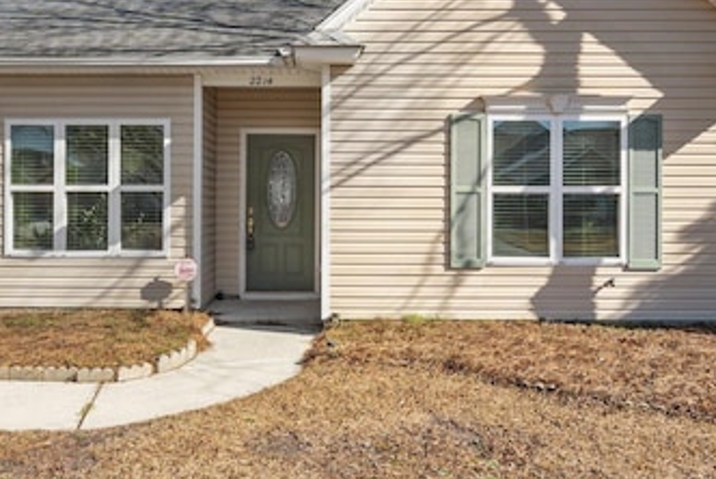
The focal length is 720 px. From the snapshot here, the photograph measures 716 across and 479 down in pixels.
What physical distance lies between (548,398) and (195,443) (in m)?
2.64

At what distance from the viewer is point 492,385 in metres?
5.87

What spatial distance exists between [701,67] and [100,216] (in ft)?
22.5

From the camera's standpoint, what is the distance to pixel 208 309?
8.55 m

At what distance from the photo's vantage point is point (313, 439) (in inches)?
181

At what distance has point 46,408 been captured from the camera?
5.15 meters

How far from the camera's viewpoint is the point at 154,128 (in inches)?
313

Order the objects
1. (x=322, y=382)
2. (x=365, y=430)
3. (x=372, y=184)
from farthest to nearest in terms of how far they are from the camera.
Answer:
(x=372, y=184) > (x=322, y=382) > (x=365, y=430)

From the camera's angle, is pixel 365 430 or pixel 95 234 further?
pixel 95 234

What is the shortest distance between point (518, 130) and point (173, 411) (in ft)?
15.6

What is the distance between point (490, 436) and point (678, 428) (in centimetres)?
129

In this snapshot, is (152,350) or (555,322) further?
(555,322)

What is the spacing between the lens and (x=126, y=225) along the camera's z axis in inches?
316

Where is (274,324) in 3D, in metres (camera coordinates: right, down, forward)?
(-0.94, 0.93, 8.13)

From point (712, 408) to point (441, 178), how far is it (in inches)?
139

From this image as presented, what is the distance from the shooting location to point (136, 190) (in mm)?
7992

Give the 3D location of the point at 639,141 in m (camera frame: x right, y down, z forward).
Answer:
(3.06, -1.09, 7.96)

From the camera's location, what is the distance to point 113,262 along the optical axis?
26.4 ft

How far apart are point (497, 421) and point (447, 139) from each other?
3675mm

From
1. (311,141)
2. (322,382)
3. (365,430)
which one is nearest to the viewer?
(365,430)

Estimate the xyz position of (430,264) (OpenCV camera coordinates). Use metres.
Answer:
(0.78, 0.25, 8.00)

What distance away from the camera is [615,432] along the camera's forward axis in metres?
4.84

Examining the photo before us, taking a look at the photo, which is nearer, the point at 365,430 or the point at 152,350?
the point at 365,430
